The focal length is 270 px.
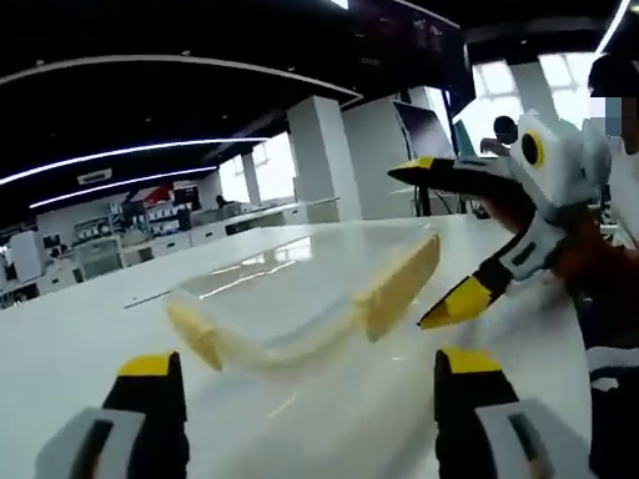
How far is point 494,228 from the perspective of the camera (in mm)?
425

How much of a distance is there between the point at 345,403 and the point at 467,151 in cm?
164.1

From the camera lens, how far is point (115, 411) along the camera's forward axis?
0.045m

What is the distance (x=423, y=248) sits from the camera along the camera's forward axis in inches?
6.24

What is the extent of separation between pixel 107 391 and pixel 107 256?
2.154m

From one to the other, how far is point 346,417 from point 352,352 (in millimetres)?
66

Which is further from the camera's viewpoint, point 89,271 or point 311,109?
point 311,109

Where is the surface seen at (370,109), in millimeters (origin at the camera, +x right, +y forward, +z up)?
(1019, 4672, 2553)

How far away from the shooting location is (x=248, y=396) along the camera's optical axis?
0.495 ft

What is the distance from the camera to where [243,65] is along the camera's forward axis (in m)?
2.680

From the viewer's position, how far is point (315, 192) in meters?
4.577

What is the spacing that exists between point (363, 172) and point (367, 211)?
782 mm

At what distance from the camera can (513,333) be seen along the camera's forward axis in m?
0.147

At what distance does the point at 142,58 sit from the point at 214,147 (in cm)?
389.3

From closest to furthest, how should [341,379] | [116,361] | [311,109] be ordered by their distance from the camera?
[341,379]
[116,361]
[311,109]

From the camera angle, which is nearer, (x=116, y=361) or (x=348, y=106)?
(x=116, y=361)

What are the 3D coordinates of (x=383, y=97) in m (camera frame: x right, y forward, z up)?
(1.271, 4.462, 2.720)

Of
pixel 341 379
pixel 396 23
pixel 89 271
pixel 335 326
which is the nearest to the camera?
pixel 335 326

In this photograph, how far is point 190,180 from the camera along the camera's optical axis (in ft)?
19.564

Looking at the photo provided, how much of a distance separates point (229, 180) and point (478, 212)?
6.143 meters

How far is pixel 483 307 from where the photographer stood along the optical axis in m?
0.137

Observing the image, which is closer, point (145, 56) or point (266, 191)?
point (145, 56)

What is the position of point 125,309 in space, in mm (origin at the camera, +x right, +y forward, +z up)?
(-332, 351, -125)
